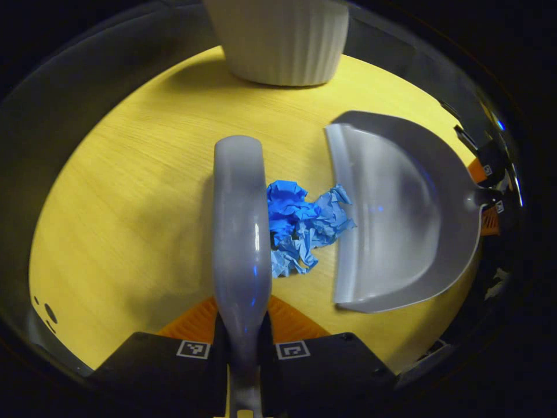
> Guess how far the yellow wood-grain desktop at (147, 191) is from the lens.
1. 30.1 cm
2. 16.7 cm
2. 16.7 cm
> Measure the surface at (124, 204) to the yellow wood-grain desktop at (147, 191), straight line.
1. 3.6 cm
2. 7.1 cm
1. 3.6 cm
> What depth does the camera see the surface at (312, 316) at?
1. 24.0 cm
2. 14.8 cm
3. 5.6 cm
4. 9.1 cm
2. 14.8 cm
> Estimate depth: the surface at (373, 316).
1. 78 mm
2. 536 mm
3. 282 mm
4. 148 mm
4. 148 mm
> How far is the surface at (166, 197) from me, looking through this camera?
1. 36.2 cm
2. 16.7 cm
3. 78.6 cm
2. 16.7 cm
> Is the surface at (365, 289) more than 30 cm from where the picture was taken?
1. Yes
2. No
2. No
